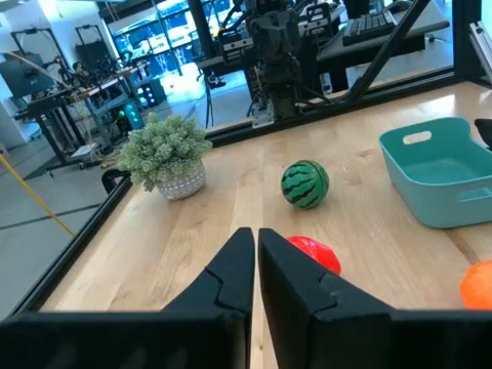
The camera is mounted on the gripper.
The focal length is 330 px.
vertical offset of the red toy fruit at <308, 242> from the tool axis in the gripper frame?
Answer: Shift 0.103m down.
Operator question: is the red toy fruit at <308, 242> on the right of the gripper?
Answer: Yes
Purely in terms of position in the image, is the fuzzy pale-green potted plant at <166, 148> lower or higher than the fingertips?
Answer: The fuzzy pale-green potted plant at <166, 148> is higher in the image.
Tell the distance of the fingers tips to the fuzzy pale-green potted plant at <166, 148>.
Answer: I estimate 0.427m.
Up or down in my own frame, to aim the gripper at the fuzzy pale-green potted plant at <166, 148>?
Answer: It's down in the gripper's frame.
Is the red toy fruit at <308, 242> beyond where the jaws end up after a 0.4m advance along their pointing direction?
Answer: No
